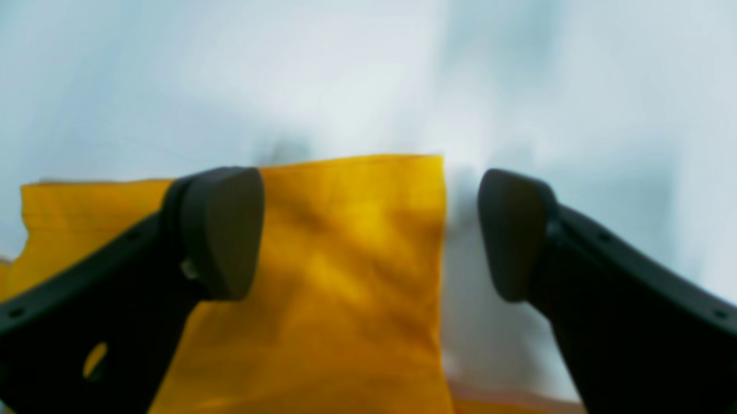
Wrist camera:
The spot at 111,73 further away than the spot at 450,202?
yes
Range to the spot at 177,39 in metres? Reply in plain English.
The depth of the spot at 177,39 is 0.157 m.
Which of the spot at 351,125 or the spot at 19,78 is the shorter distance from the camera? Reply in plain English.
From the camera's viewpoint, the closer of the spot at 351,125 and the spot at 19,78 is the spot at 351,125.
